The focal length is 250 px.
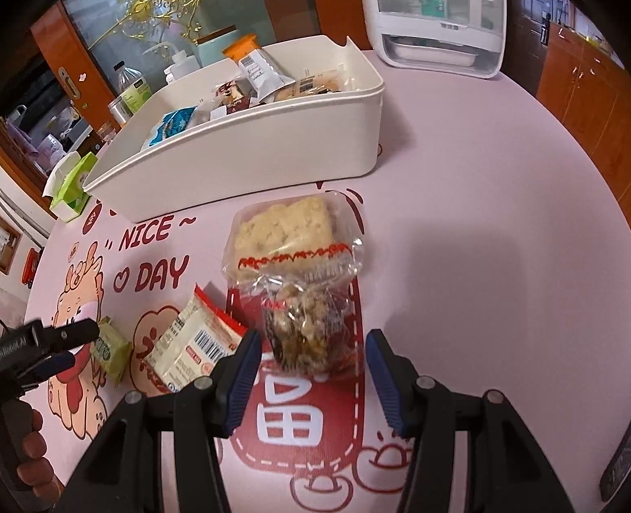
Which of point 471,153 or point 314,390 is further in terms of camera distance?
point 471,153

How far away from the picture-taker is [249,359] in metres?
0.096

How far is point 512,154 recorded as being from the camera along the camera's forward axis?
20.2 centimetres

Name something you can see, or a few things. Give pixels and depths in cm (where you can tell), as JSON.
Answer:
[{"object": "green tissue box", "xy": [71, 185]}, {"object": "white cabinet-like appliance", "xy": [438, 31]}, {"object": "white bin", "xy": [247, 160], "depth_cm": 18.2}]

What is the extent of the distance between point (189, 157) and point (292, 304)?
145mm

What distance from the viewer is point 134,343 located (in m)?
0.172

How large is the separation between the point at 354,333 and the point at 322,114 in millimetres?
144

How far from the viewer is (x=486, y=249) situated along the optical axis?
6.24 inches

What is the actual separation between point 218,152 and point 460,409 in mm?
212

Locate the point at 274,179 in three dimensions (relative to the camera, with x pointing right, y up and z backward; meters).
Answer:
(-0.035, 0.067, -0.207)

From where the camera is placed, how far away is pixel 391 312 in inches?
5.96

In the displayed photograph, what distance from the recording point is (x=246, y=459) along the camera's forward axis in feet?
0.386

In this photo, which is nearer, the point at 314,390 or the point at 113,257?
the point at 314,390

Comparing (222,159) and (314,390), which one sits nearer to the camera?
(314,390)

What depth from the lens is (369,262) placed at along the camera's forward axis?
171mm

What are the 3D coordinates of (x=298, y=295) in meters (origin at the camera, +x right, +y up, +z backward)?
(-0.009, -0.021, -0.130)

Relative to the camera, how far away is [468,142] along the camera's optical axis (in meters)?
0.217

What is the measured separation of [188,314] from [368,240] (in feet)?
0.468
